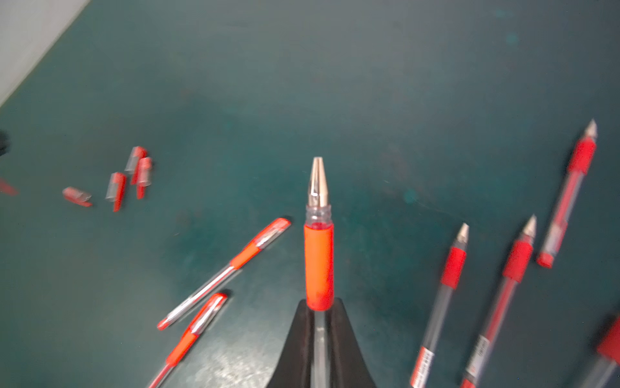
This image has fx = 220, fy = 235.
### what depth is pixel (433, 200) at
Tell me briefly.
208 mm from the camera.

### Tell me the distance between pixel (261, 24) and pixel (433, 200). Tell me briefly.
Roughly 362 mm.

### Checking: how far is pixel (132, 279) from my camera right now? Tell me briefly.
Maybe 236 mm.

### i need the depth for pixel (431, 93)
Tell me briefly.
252 mm, roughly.

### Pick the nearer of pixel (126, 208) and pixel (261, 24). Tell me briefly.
Should be pixel (126, 208).

